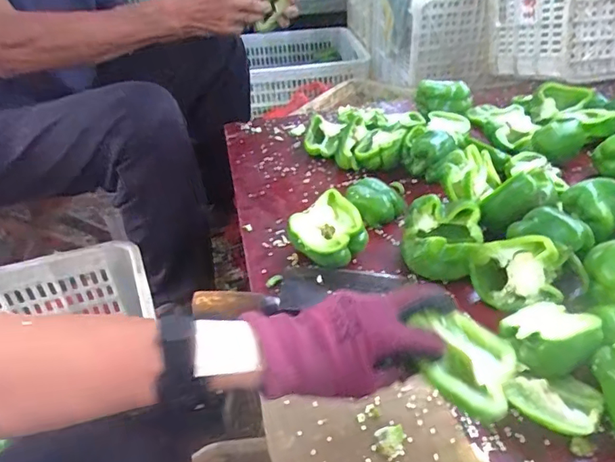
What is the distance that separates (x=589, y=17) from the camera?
0.879 metres

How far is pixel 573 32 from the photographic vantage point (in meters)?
0.885

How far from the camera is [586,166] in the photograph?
29.43 inches

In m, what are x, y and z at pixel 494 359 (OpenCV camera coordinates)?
(0.159, 0.109, 0.417)

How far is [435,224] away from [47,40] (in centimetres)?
53.4

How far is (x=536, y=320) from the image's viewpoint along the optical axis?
1.620 feet

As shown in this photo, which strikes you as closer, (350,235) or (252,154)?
(350,235)

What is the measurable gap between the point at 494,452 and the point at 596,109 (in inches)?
24.68

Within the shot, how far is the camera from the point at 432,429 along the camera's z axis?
1.502 ft

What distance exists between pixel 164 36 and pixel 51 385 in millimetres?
570

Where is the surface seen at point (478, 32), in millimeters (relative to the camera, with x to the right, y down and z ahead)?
(376, -435, 1078)

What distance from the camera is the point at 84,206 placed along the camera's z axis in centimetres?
112.3

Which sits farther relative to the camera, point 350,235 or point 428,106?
point 428,106

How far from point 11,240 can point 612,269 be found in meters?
1.066

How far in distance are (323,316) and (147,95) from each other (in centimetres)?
43.0

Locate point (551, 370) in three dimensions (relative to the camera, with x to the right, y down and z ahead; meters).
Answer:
(0.238, 0.136, 0.476)

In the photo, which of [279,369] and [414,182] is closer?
[279,369]

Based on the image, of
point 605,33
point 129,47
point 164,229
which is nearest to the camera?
point 129,47

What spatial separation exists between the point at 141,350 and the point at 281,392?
104mm

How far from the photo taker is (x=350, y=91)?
111.9 cm

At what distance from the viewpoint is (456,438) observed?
447 mm

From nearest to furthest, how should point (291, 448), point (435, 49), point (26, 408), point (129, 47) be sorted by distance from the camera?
point (26, 408) → point (291, 448) → point (129, 47) → point (435, 49)

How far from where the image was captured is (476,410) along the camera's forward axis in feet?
1.267
